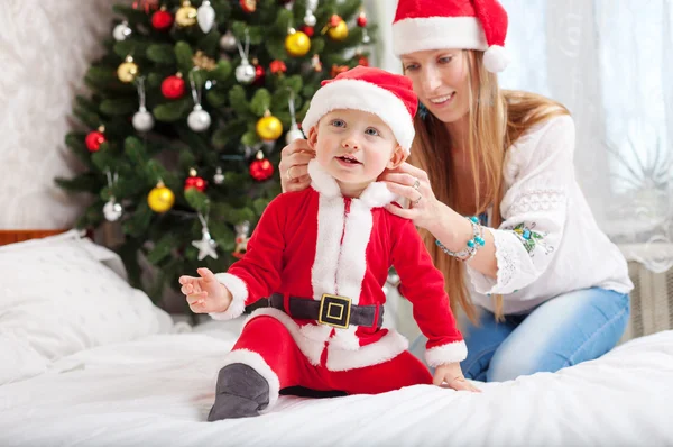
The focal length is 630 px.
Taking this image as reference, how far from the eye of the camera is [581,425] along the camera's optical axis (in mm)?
853

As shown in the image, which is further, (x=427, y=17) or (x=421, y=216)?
(x=427, y=17)

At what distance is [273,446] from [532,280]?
0.78 m

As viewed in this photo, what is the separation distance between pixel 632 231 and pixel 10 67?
2.09 metres

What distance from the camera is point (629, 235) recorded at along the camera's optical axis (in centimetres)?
214

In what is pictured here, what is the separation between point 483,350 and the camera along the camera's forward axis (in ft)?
5.48

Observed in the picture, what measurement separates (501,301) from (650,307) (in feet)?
2.73

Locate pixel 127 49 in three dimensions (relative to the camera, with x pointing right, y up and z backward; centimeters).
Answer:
(-74, 61, -223)

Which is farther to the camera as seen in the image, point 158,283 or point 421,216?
point 158,283

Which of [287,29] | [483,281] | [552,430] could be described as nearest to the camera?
[552,430]

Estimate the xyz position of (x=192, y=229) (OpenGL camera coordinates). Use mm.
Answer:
(-491, -21, -2150)

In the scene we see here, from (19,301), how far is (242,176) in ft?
2.77

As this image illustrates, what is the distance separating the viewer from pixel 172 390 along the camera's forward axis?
1.18 m

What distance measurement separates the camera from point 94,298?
1812mm

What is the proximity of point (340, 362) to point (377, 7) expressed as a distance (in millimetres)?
1913

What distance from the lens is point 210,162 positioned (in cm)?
227

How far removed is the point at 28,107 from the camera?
6.74 ft

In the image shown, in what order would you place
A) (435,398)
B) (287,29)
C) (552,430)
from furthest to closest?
(287,29)
(435,398)
(552,430)

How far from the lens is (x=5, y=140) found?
1939 mm

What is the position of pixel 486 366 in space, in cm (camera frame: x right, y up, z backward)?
(39, -38, -166)

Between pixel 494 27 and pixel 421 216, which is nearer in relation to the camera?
pixel 421 216

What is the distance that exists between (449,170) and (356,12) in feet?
3.42

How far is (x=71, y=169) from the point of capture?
230 cm
